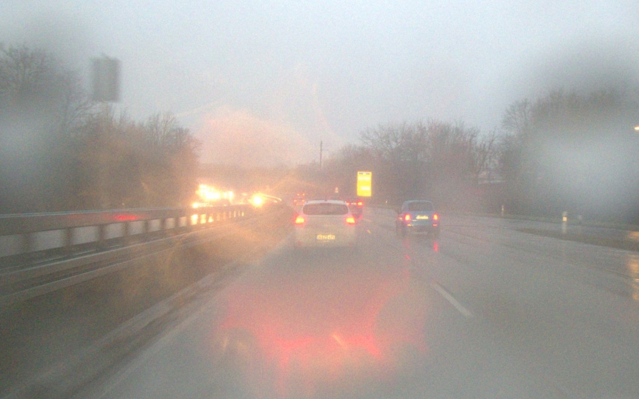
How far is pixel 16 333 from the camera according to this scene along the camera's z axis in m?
8.37

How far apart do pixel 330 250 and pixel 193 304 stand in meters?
8.32

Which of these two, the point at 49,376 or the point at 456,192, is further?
the point at 456,192

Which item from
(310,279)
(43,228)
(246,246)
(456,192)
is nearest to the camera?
(43,228)

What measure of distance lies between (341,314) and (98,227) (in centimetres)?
883

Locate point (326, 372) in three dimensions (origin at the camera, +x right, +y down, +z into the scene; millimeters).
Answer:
(62, 1466, 6699)

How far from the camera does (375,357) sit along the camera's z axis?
7.28 meters

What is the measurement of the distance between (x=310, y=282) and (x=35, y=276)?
37.0 ft

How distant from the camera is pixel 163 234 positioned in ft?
50.6

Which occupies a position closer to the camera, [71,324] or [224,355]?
[224,355]

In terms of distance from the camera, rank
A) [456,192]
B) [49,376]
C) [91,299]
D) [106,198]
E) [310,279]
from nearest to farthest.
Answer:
[49,376] < [91,299] < [106,198] < [310,279] < [456,192]

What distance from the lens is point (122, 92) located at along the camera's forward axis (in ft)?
37.8

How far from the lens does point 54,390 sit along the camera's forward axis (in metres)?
6.15

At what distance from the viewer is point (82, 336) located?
7988 mm

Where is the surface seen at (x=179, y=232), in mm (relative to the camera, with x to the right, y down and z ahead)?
(-3084, 687, 16805)

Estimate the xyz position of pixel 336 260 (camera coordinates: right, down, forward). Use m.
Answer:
(0.43, 1.48, 19.03)

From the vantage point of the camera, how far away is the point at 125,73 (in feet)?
38.7

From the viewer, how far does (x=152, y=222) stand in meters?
14.0

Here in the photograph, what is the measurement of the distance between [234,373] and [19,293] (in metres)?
2.23

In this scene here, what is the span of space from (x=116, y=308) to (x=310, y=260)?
30.3ft

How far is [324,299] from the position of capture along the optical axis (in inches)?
745

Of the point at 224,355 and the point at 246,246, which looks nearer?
the point at 224,355

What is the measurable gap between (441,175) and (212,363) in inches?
954
